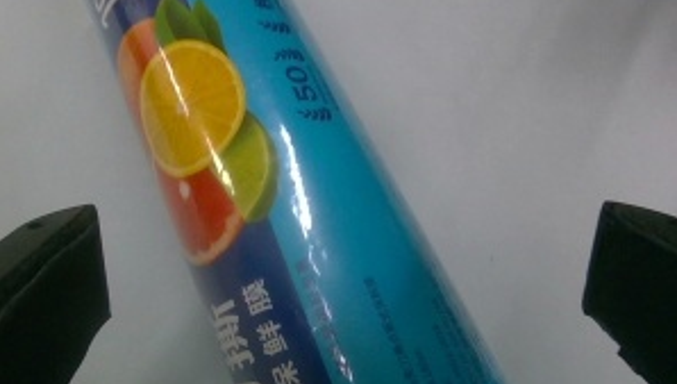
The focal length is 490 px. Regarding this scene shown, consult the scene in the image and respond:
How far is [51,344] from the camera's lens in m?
0.068

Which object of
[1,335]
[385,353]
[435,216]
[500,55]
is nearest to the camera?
[1,335]

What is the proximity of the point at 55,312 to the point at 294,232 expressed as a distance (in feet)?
0.156

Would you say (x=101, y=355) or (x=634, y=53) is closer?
(x=101, y=355)

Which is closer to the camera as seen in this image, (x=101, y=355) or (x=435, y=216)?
(x=101, y=355)

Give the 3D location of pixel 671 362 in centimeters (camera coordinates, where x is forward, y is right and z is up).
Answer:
(7.8, 4.9, -2.5)

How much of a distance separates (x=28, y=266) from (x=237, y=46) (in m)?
0.070

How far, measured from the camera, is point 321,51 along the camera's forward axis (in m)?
0.187

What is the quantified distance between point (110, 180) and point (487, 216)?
129mm

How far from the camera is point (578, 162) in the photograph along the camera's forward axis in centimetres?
19.5

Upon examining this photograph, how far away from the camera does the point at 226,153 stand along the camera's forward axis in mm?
109

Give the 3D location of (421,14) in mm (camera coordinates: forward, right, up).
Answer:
(203, 33, 72)

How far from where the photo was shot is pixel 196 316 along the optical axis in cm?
14.5

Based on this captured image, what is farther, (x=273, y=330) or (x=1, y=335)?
(x=273, y=330)

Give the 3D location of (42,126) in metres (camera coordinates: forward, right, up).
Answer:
(0.153, -0.097, 0.022)

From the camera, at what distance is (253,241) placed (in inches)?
4.11

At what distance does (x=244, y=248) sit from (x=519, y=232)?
11.2cm

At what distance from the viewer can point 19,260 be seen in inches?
2.53

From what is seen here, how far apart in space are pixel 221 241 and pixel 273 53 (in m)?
0.046

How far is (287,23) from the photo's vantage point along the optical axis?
0.125 meters

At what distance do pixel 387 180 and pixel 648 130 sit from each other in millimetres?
144

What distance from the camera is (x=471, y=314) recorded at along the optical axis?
165 mm

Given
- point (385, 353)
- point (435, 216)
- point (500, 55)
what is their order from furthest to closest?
1. point (500, 55)
2. point (435, 216)
3. point (385, 353)
